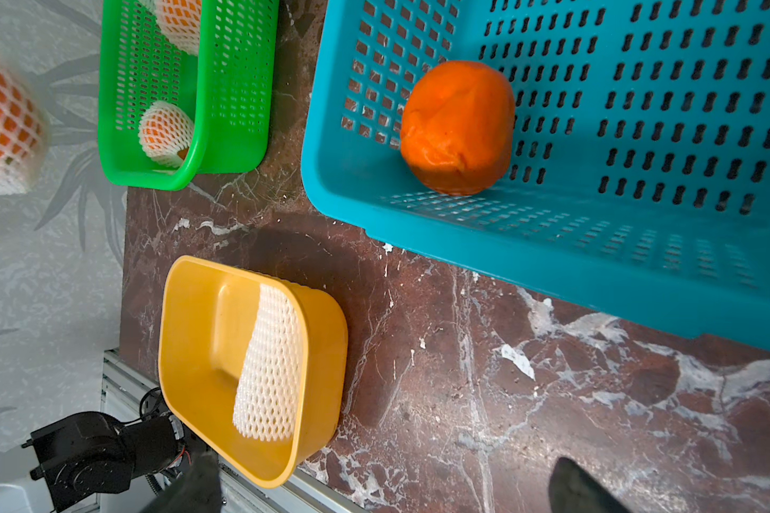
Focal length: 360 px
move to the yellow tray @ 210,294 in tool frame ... left: 21.0 centimetres, then down: 13.5 centimetres, then forward: 31.2 centimetres
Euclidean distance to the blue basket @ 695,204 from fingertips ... 20.9 centimetres
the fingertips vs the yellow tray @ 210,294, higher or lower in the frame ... lower
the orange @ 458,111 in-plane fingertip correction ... right: 4.1 centimetres, then up: 7.1 centimetres
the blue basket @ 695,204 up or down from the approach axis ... up
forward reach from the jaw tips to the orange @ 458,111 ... 15.0 centimetres
